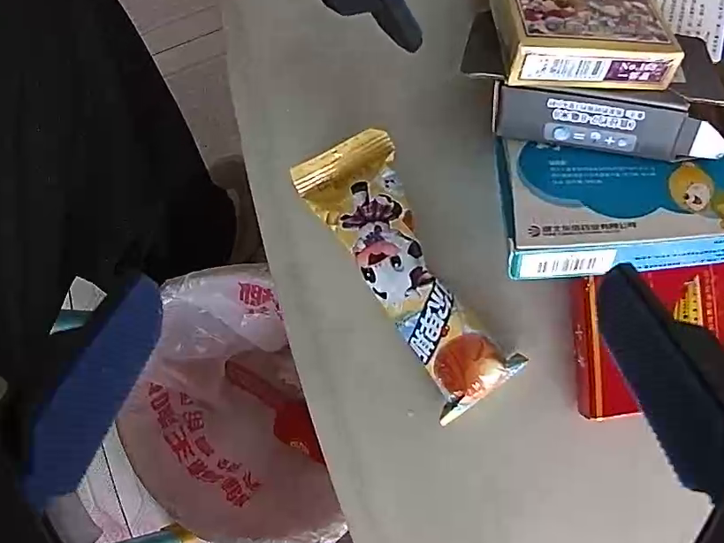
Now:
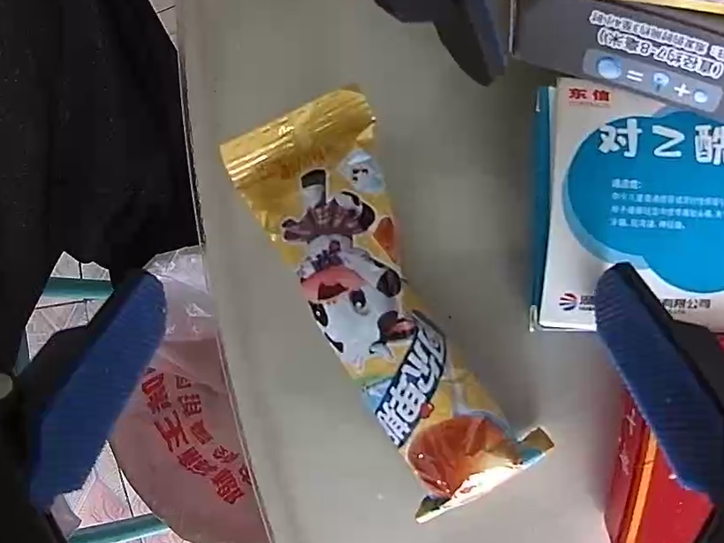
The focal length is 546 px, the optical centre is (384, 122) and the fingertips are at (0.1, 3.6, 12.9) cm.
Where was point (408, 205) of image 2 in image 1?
[420, 198]
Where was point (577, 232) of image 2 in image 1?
[530, 188]
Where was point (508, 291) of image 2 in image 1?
[490, 249]
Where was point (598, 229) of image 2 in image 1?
[544, 186]
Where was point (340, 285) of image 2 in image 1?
[383, 253]
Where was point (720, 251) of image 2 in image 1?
[634, 193]
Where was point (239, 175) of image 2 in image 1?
[304, 188]
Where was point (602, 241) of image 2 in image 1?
[548, 193]
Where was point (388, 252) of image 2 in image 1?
[411, 230]
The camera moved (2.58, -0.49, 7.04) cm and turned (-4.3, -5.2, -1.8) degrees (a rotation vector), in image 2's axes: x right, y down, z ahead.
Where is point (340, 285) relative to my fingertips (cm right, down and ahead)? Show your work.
Match in image 1: (383, 253)
Lens distortion: small
With the camera's turn undone = (383, 253) rotated by (4.3, 5.2, 1.8) degrees = (429, 211)
Parallax in x = 429 - 340 = 89 px
Pixels from centre = 429 - 384 = 45 px
Depth = (focal length * move right - pixels from centre * move ahead) / parallax = (546 * 2.58 - 45 * 7.04) / 89 = (1408.68 - 316.8) / 89 = 1091.88 / 89 = 12.3 cm
Right of the camera ≈ -1.0 cm
Down from the camera ≈ 3.8 cm
From the fingertips = (right, down, depth) - fingertips = (-1.0, 3.8, 12.3) - (0.1, 3.6, 12.9) = (-1.1, 0.2, -0.6) cm
Between the fingers? yes
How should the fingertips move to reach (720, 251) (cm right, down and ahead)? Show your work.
Match in image 1: (634, 193)
Lens distortion: too large to triangulate
Depth by eye ≈ 11.0 cm
Right of the camera ≈ 8.1 cm
Down from the camera ≈ 3.1 cm
From the fingertips = (right, down, depth) - fingertips = (8.1, 3.1, 11.0) - (0.1, 3.6, 12.9) = (8.0, -0.5, -1.9) cm
Between the fingers? no
